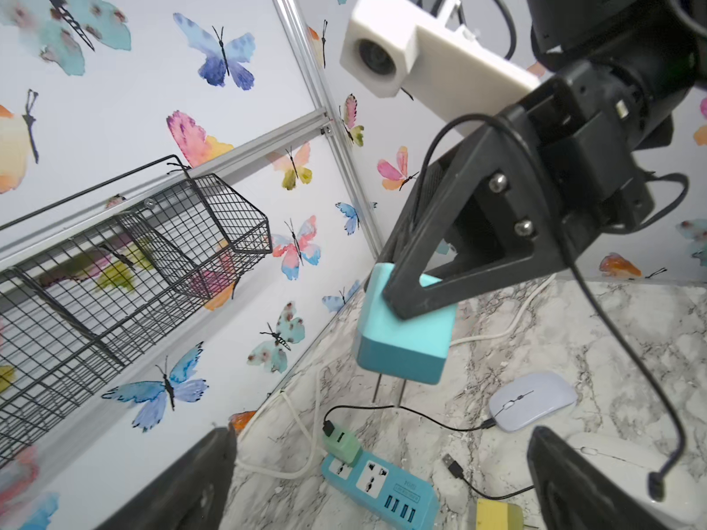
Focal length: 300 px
**For a time-of-flight sensor at the lens, would the green adapter or the teal charger return its echo later? Answer the teal charger or the green adapter.**
the green adapter

**If this photo were rotated 180 degrees, which would then sit nearer the top edge, the green adapter or the teal charger?**
the green adapter

**When a scanner sweeps this picture from top to bottom, does it reach the green adapter earlier than the teal charger?**
no

**If this were one lens of a stereo pair, which would show the smaller disparity between left and right images: the blue power strip or the teal charger?**
the blue power strip

**From the wrist camera's view, if the gripper slides left, is it moving toward or away from the green adapter?**
toward

